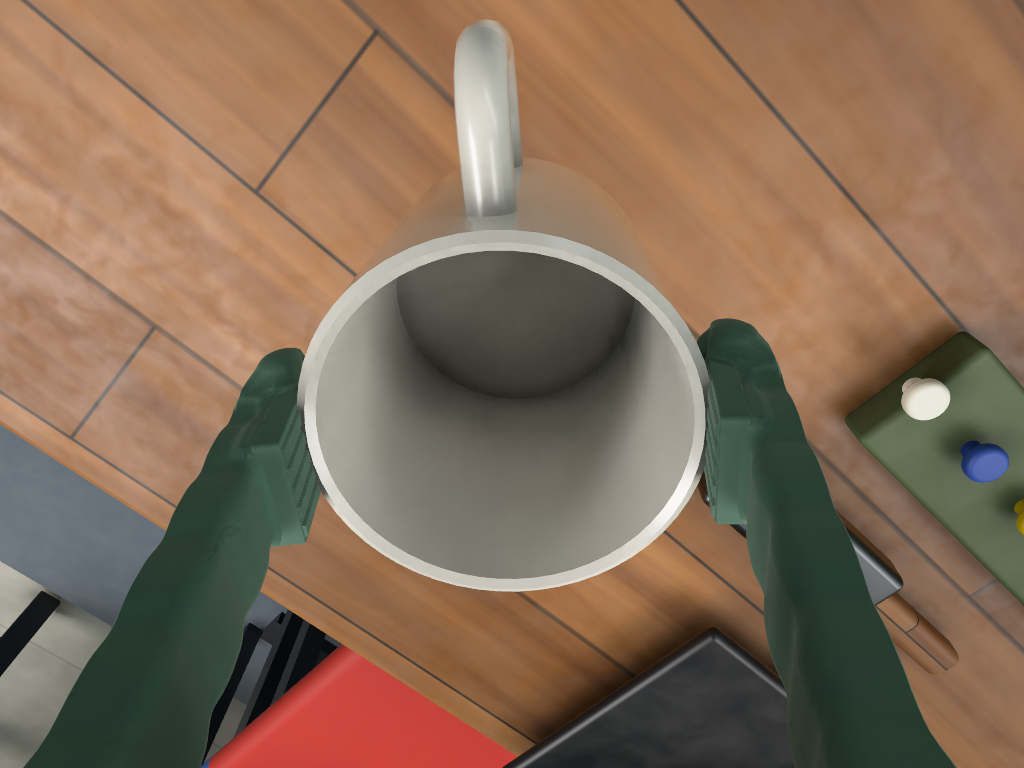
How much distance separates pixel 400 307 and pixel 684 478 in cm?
11.9

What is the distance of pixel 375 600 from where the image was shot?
0.631 meters

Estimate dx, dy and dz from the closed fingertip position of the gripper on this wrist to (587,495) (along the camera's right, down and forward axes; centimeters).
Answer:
(2.1, 2.7, 1.9)

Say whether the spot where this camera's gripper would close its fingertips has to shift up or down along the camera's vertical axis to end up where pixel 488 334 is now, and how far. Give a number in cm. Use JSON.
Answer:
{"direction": "up", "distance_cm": 2.0}

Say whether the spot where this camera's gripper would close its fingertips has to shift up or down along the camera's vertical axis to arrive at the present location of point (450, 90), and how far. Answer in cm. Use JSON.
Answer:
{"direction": "up", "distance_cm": 18.2}

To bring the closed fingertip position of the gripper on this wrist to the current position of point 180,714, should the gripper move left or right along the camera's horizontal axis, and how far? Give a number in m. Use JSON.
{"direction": "left", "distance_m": 0.044}

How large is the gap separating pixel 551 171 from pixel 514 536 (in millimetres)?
101

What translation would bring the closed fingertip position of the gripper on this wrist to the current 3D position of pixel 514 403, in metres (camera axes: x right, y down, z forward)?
(0.002, 0.003, 0.075)

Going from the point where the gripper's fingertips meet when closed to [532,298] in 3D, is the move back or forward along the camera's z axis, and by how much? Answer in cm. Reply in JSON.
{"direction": "forward", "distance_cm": 6.1}

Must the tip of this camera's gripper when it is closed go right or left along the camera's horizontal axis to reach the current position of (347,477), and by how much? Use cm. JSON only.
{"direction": "left", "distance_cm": 3.8}

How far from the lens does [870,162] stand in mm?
452

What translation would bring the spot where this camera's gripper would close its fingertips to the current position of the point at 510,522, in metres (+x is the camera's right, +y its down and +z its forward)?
(0.000, 0.034, 0.018)

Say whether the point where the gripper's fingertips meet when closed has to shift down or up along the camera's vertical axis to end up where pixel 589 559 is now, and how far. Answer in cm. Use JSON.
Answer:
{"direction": "down", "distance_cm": 3.9}

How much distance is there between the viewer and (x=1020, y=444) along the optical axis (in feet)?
1.639

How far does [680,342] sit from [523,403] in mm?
111

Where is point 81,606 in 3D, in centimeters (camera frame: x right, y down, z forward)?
(-97.4, 50.4, 164.0)

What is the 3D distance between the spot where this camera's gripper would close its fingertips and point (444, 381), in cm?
7.5

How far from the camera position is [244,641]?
160.1 cm

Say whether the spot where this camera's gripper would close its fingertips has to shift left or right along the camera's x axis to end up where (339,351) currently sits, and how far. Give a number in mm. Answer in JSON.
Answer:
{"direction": "left", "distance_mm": 39}

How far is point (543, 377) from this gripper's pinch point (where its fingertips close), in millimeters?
75
